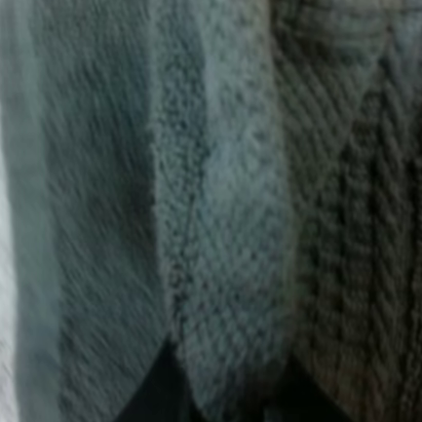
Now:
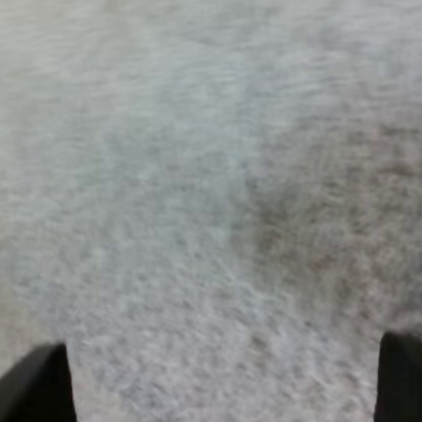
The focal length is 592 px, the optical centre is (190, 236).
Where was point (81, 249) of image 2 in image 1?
out of view
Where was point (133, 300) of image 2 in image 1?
out of view
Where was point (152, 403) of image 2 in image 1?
out of view
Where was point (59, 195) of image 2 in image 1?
out of view
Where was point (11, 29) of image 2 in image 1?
out of view
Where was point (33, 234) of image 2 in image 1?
out of view
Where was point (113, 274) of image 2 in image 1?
out of view
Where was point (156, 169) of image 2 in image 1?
out of view
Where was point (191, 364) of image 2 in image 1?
out of view
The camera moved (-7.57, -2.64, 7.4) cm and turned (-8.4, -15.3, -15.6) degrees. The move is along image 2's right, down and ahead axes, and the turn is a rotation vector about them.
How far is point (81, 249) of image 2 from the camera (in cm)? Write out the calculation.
Same point in image 1: out of view, so can't triangulate
Depth by eye ≈ 21.7 cm
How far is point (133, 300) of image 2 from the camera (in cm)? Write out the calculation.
Same point in image 1: out of view, so can't triangulate
Depth by eye ≈ 20.5 cm
